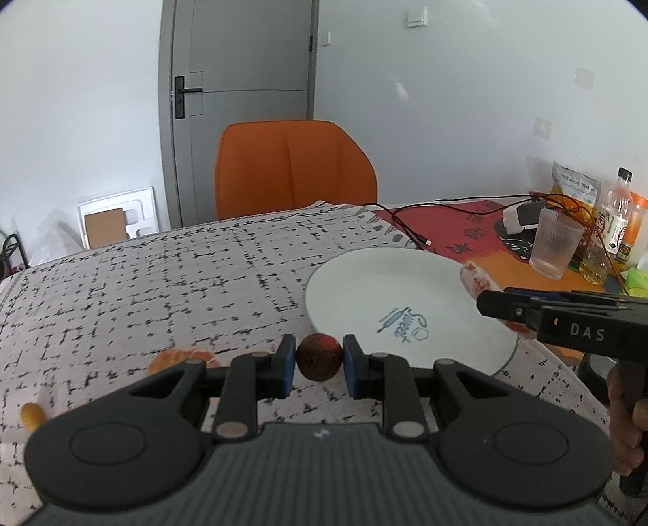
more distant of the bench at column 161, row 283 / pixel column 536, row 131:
pixel column 536, row 131
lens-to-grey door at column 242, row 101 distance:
143 centimeters
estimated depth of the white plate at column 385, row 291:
33 centimeters
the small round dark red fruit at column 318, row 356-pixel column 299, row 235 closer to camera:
the small round dark red fruit at column 318, row 356
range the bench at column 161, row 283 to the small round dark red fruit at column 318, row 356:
27 centimeters
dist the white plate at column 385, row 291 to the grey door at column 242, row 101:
154 centimeters
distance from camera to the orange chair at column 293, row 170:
81 centimeters
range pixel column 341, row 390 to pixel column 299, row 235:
27 centimeters
